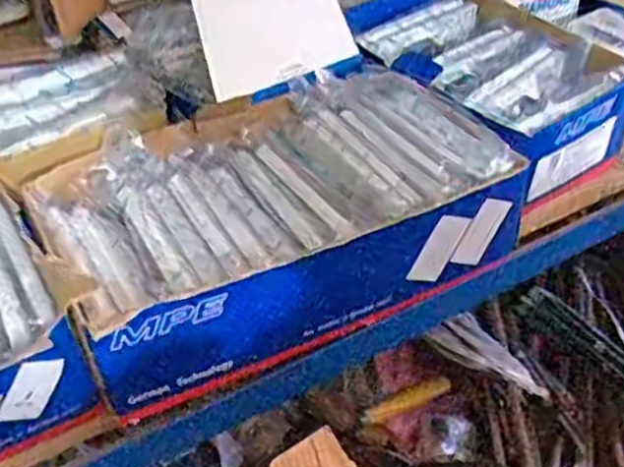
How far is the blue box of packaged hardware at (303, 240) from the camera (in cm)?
49.8
